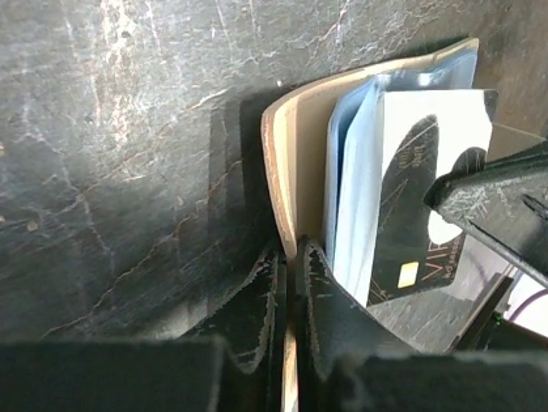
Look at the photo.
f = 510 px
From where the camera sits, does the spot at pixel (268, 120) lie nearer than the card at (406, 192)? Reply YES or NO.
YES.

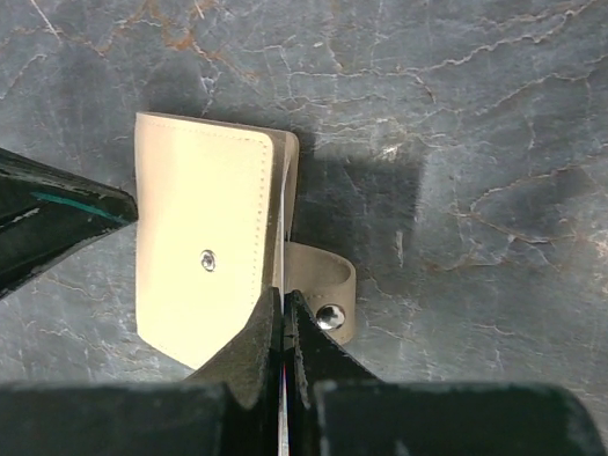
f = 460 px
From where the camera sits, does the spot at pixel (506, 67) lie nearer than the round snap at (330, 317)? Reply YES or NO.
YES.

